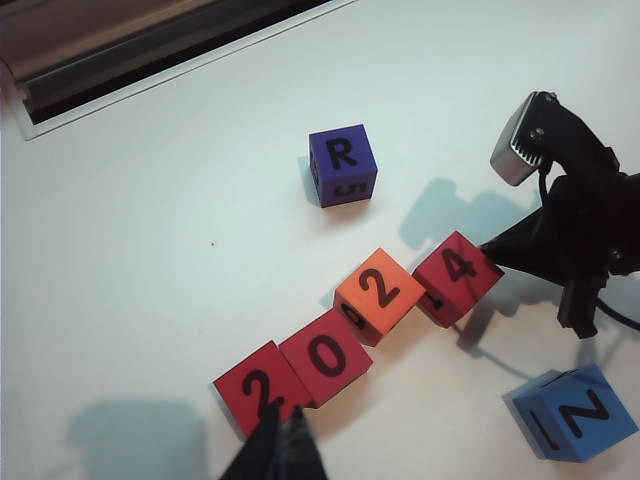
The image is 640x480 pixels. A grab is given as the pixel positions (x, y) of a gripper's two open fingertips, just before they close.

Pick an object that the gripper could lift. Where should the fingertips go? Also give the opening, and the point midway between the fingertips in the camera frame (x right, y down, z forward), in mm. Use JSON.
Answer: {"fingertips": [[297, 183], [382, 160]], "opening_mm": 84, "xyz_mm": [12, -66, 425]}

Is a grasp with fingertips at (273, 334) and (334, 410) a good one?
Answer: Yes

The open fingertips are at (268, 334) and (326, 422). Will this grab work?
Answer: Yes

